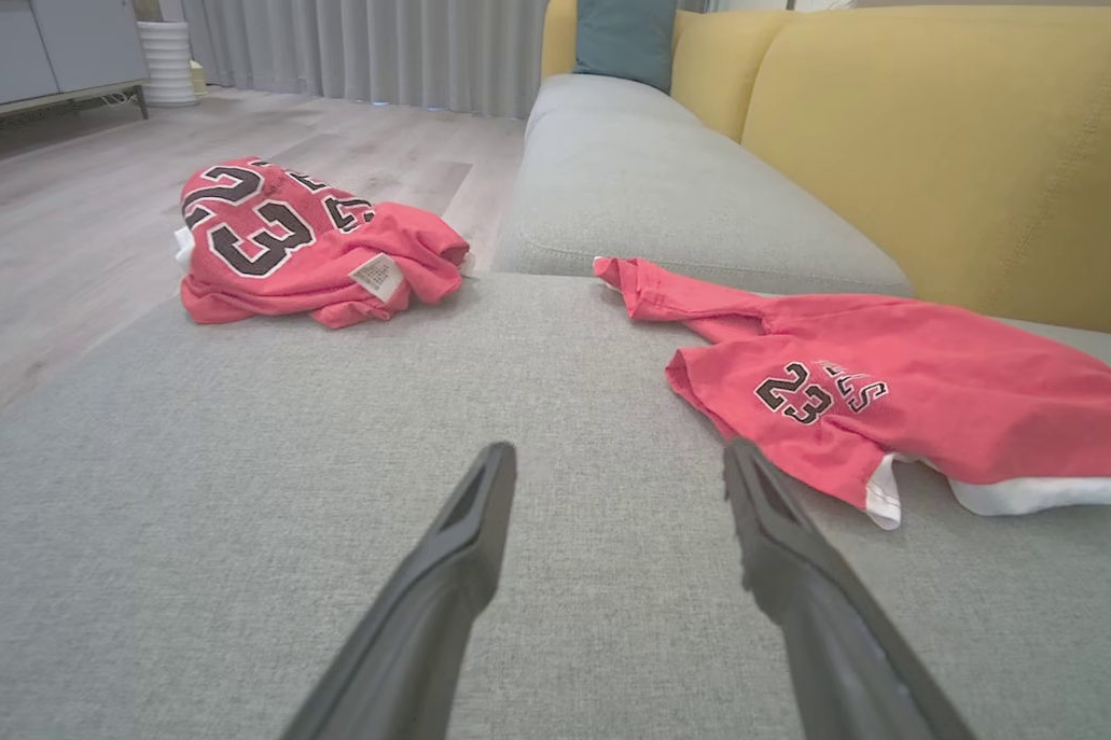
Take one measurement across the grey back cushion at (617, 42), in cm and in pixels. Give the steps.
Actual span ≈ 44.8 cm
Edge pixels: (575, 40), (671, 46)
Span in the image = √((671 - 575)² + (46 - 40)²) = 96 px
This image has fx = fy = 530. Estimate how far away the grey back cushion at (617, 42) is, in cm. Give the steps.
Distance from the camera = focal length · actual span / span in the image = 530 · 44.8 / 96 = 247.3 cm
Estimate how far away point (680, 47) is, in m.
2.364
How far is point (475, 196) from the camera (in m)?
1.884
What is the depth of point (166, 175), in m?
1.685
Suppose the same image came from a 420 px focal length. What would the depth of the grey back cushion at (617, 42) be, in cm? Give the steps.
Distance from the camera = focal length · actual span / span in the image = 420 · 44.8 / 96 = 196.0 cm
